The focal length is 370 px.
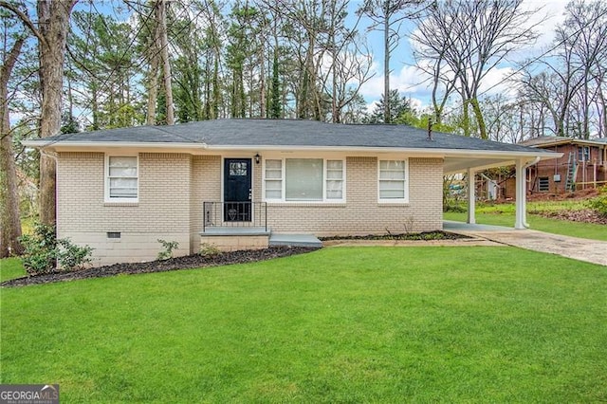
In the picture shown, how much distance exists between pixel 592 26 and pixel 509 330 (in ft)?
108

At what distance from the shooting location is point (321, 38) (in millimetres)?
3562

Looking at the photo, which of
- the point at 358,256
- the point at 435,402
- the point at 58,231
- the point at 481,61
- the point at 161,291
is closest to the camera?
the point at 435,402

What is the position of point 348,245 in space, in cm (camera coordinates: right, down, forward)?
(116, 111, 943)

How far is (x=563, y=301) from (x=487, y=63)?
27.0m

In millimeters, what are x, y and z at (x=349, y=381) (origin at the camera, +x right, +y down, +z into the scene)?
(361, 1410, 2869)

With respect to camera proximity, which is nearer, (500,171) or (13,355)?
(13,355)

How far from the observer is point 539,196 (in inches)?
1037

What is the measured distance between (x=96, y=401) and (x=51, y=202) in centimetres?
984

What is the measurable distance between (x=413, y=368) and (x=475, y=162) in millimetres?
12078

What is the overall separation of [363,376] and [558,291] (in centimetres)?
374

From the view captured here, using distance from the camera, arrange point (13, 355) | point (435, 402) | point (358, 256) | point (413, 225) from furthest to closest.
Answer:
point (413, 225)
point (358, 256)
point (13, 355)
point (435, 402)

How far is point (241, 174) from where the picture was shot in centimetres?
1076

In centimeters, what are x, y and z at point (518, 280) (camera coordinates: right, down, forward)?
(336, 122, 572)

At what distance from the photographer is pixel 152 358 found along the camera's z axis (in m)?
3.27

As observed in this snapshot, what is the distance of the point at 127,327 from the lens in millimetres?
4027

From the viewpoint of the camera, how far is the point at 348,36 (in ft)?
10.8

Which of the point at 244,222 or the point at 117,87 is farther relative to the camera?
the point at 244,222

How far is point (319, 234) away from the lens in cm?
1095

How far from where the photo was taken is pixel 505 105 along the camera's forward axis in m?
28.2

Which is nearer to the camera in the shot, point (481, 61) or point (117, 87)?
point (117, 87)

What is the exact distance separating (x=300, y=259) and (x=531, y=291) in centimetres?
417

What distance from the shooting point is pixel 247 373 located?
3.01m
